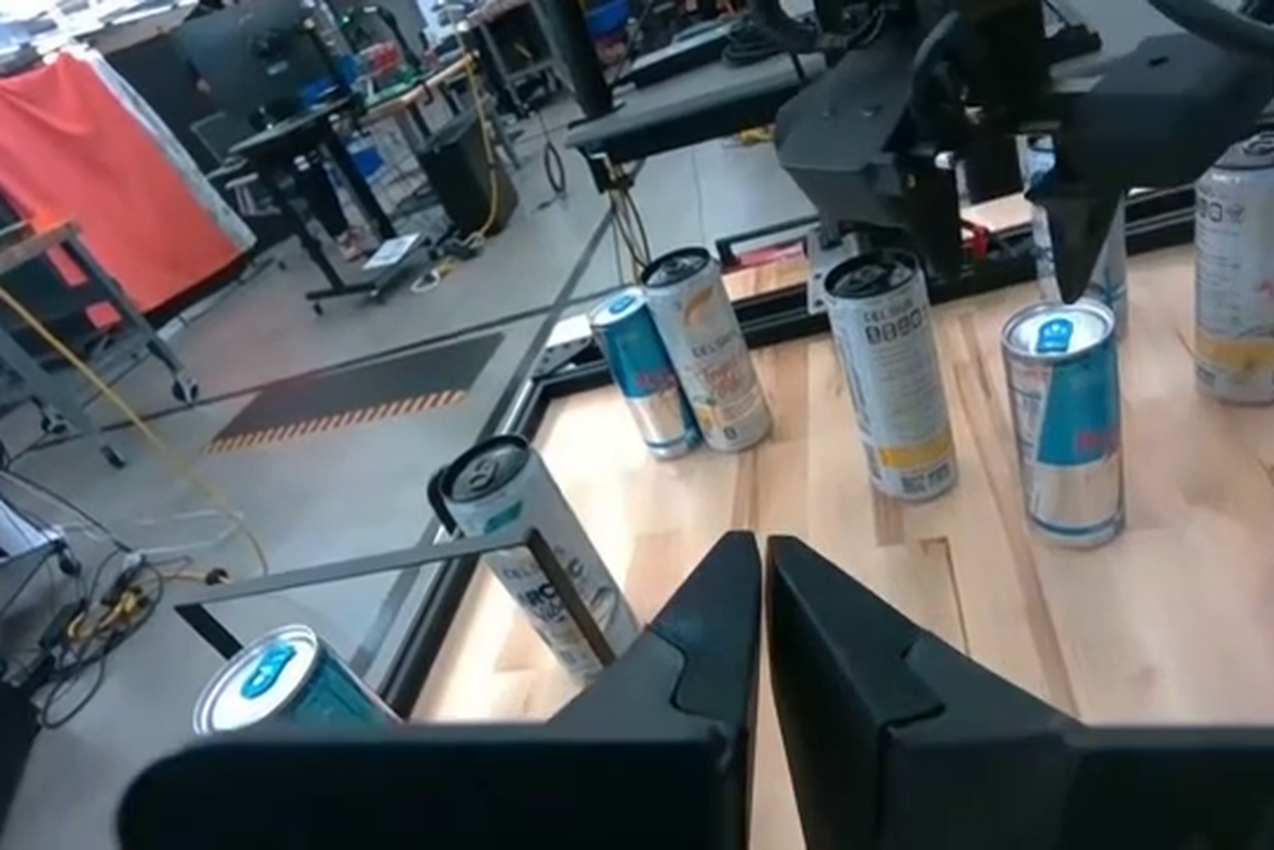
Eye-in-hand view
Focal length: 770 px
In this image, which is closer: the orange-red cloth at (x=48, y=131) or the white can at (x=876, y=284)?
The white can

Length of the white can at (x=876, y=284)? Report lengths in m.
0.161 m

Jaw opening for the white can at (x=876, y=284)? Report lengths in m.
0.051 m

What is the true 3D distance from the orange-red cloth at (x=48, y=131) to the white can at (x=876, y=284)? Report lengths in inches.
213.2 in

